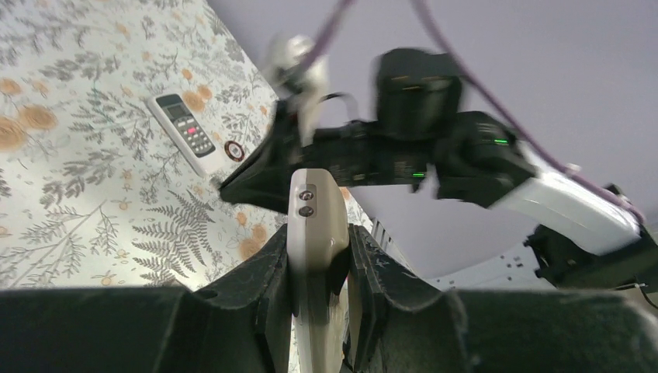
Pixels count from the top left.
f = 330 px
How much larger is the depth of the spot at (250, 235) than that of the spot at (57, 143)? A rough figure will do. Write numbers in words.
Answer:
Seventeen centimetres.
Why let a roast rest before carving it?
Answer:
Resting lets the juices settle back into the meat so less runs out when it's cut.
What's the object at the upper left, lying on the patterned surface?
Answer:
It's a remote control with a small display and buttons.
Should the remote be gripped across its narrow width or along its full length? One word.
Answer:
Width
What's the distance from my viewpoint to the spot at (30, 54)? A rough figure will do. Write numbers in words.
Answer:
Thirty-eight centimetres.
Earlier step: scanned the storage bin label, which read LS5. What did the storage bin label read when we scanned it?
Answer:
The storage bin label read LS5.
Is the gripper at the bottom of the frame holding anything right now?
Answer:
I can't tell for sure, since its fingers look close together and no held object is clearly visible.
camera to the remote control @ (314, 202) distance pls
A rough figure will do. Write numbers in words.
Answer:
Twelve centimetres.
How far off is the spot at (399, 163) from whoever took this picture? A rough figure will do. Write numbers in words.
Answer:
Thirty centimetres.
